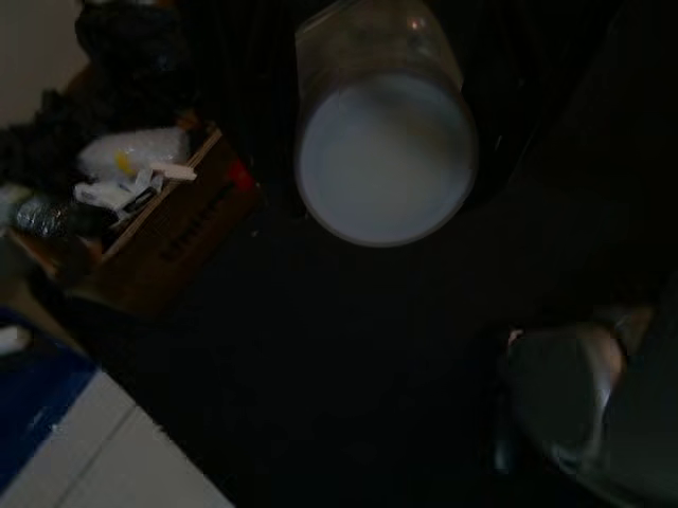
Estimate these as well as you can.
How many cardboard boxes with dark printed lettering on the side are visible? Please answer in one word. One
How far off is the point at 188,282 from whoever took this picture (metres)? 0.453 meters.
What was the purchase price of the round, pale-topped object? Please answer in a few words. The photo cannot show that.
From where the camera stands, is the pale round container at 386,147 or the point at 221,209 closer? The pale round container at 386,147.
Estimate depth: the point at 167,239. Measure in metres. 0.405 meters.
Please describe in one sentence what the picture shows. The picture shows a dimly lit view of a dark surface with a round, pale-topped container near the top, a cardboard box filled with assorted items at the left, and part of a shiny grey object at the lower right.
